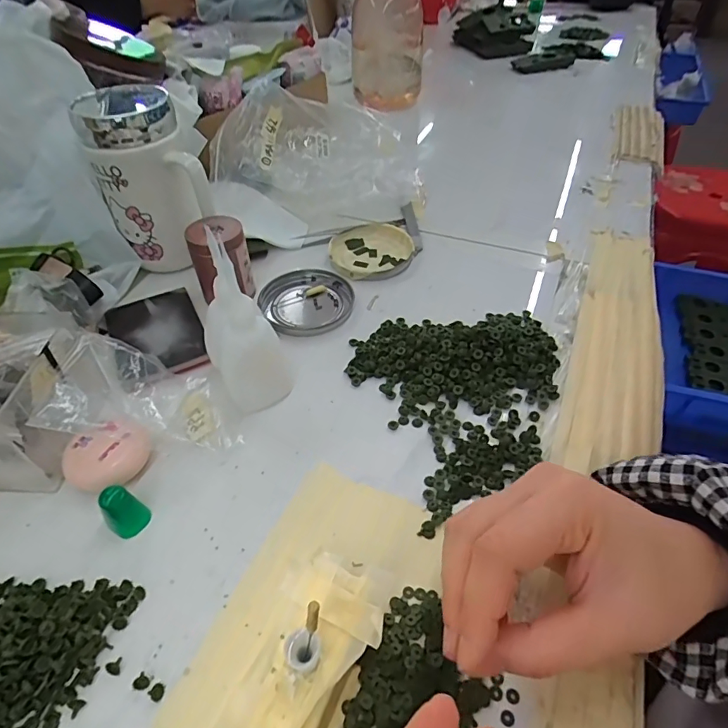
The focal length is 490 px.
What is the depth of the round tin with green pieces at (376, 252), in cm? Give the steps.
Edge pixels: (330, 260), (414, 243)
Actual span ≈ 8.2 cm
Span in the image = √((414 - 330)² + (260 - 243)²) = 86 px
Depth = focal length · actual span / span in the image = 490 · 8.2 / 86 = 46.7 cm
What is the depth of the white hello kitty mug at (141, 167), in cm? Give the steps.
Edge pixels: (111, 86), (189, 267)
Actual span ≈ 16.9 cm
Span in the image = √((189 - 111)² + (267 - 86)²) = 197 px
Depth = focal length · actual span / span in the image = 490 · 16.9 / 197 = 42.0 cm
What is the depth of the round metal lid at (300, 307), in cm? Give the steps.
Edge pixels: (257, 302), (354, 302)
Actual span ≈ 8.3 cm
Span in the image = 354 - 257 = 97 px
Depth = focal length · actual span / span in the image = 490 · 8.3 / 97 = 41.9 cm
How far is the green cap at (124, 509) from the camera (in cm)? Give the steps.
Edge pixels: (99, 493), (142, 530)
Actual span ≈ 3.1 cm
Span in the image = √((142 - 99)² + (530 - 493)²) = 57 px
Depth = focal length · actual span / span in the image = 490 · 3.1 / 57 = 26.6 cm
